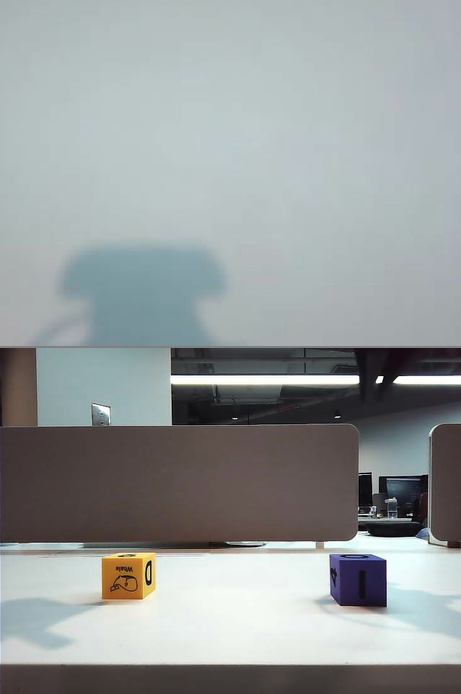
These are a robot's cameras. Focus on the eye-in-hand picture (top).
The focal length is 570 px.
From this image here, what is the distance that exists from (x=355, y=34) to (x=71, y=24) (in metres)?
0.212

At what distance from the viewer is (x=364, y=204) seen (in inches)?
15.41

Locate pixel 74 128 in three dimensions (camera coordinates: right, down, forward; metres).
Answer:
(-0.102, -0.029, 0.370)

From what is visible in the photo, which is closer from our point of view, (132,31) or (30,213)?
(30,213)

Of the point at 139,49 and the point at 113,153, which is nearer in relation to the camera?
the point at 113,153

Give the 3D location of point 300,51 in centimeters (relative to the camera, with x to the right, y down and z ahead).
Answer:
(5.2, -9.0, 43.1)

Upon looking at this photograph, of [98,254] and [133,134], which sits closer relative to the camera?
[98,254]

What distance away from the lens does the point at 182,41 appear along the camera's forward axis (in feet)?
1.357

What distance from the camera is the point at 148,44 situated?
407mm

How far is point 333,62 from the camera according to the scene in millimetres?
432

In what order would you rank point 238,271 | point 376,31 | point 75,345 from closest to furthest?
point 75,345 → point 238,271 → point 376,31

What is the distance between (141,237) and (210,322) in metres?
0.066

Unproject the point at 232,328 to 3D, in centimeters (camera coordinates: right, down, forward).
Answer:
(0.1, 9.2, 34.2)

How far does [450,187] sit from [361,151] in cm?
6.5

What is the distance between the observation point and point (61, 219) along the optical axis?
0.346m

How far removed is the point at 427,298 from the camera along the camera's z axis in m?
0.375

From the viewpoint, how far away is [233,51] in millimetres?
419

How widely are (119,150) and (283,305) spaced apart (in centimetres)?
14.2

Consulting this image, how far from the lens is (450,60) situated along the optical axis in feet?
1.490

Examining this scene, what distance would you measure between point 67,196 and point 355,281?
0.616 ft

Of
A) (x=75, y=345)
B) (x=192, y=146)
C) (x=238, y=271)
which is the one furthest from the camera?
(x=192, y=146)

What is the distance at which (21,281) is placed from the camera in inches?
12.88

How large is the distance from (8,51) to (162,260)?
17.8 cm
